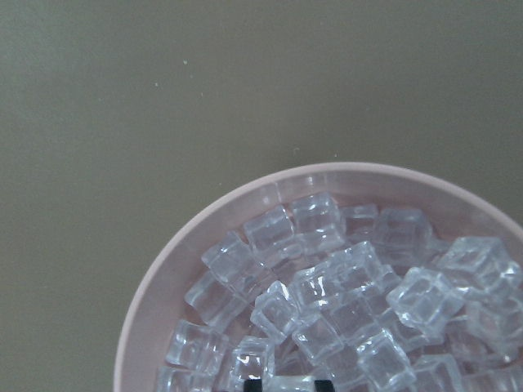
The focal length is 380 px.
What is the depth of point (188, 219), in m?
0.270
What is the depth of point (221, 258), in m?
0.206
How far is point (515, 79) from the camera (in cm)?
24.4
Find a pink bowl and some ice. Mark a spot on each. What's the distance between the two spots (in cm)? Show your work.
Pink bowl: pixel (458, 212), depth ≈ 17.7 cm
Ice: pixel (426, 300), depth ≈ 19.1 cm
Offset across the image ≈ 4.5 cm
Depth offset = 19.1 − 17.7 = 1.4 cm
Total distance = √(offset across the image² + depth offset²) = √(4.5² + 1.4²) = 4.7 cm
